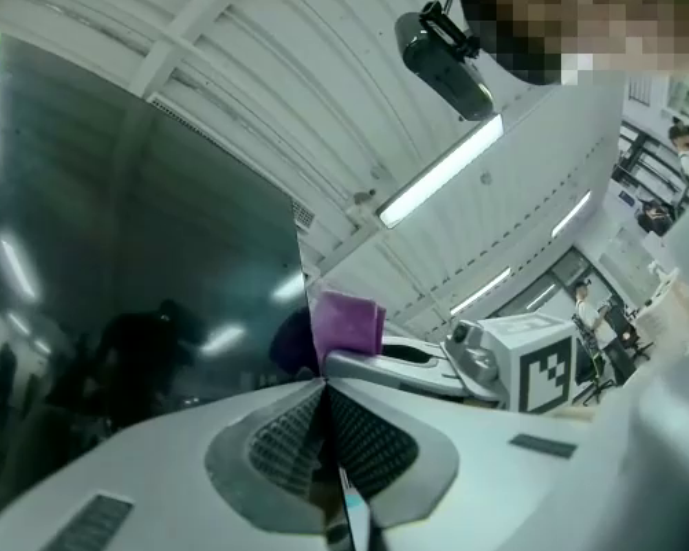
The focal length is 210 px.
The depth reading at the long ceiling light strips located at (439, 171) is 1.26 meters.
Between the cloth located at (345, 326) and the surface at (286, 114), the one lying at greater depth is the surface at (286, 114).
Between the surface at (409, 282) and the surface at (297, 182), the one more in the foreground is the surface at (297, 182).
